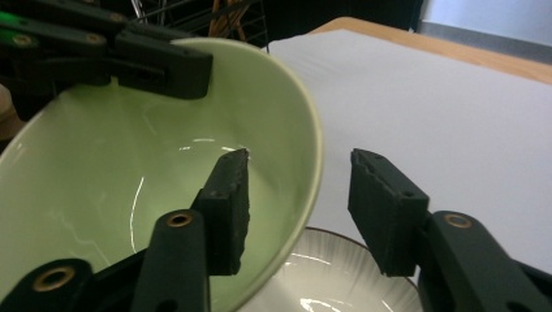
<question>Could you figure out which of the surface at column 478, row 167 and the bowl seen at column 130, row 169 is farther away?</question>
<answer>surface at column 478, row 167</answer>
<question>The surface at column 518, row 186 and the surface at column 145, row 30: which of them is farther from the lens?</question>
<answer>surface at column 518, row 186</answer>
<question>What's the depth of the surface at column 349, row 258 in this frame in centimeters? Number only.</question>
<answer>18.4</answer>
